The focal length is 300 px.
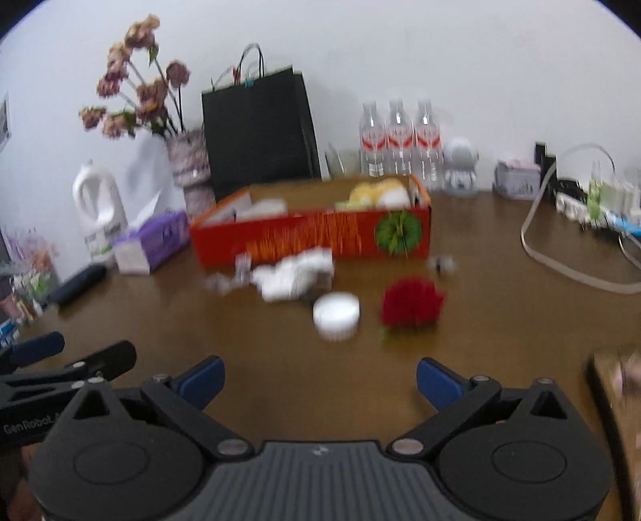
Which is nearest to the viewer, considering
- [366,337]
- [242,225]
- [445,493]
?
[445,493]

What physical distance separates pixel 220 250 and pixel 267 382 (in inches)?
9.38

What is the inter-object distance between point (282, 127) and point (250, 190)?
0.544 ft

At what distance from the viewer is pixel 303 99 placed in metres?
0.574

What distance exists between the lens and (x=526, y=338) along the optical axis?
21.1 centimetres

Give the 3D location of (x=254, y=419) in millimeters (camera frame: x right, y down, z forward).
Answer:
(-47, 91, 191)

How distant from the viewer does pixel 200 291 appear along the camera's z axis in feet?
1.213

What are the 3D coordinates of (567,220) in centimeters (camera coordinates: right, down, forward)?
(48.3, -13.5, 42.5)

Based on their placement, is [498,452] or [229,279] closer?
[498,452]

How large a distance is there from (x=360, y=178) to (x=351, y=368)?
40.5cm

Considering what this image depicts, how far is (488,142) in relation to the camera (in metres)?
0.581

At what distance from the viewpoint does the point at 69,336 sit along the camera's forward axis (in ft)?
1.042

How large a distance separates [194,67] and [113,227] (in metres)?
0.511

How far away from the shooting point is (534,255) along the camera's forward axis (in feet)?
1.066

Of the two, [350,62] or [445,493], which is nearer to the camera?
[445,493]

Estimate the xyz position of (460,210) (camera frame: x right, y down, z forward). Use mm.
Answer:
(263, -149, 510)

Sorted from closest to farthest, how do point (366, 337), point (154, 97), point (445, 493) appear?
1. point (445, 493)
2. point (366, 337)
3. point (154, 97)

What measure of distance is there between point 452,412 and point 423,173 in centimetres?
67.8

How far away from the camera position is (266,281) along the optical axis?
32.4 cm

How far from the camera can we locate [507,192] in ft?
1.861

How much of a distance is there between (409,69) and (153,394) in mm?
759

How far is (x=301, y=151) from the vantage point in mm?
600

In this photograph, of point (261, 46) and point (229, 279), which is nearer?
point (229, 279)
